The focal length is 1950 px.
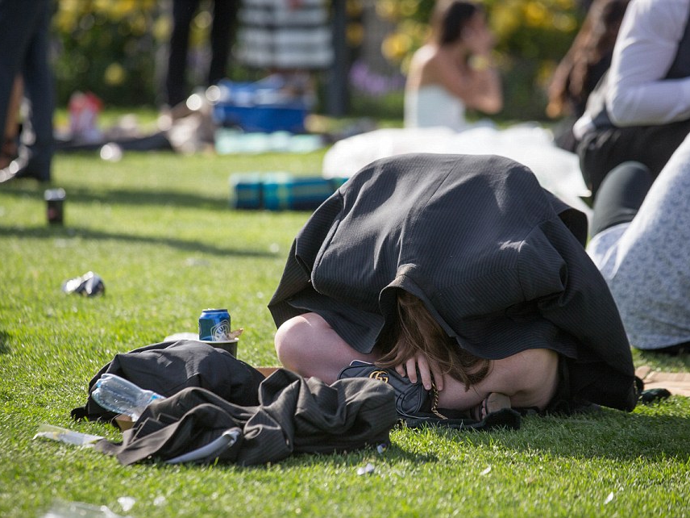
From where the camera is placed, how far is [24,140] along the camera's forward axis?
1666 cm

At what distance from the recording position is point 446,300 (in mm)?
5691

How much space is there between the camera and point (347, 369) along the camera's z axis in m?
6.07

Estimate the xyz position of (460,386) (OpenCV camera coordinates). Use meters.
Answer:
(0.36, 0.39, 6.01)

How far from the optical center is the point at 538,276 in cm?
560

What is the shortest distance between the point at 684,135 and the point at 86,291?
3.05 meters

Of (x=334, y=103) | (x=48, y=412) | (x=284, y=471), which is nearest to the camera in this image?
(x=284, y=471)

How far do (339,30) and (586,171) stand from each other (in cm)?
2100

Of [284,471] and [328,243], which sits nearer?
[284,471]

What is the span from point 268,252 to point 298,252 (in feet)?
17.4

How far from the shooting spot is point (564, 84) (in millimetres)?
14261

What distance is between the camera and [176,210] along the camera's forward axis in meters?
14.9

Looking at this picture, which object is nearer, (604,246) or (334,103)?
(604,246)

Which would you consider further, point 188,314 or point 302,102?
point 302,102

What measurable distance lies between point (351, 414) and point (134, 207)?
9829 millimetres

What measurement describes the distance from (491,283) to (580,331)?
41cm

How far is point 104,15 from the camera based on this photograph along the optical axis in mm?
35919

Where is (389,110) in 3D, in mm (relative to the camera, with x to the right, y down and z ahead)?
(781, -2597, 34123)

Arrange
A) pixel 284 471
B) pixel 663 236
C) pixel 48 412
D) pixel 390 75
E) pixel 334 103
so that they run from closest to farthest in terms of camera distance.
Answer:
1. pixel 284 471
2. pixel 48 412
3. pixel 663 236
4. pixel 334 103
5. pixel 390 75

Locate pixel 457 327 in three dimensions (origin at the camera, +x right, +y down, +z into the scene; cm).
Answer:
(33, 20, 580)

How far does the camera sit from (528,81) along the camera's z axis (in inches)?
1319

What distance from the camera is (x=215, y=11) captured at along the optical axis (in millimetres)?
27240

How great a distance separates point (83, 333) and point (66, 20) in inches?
1102
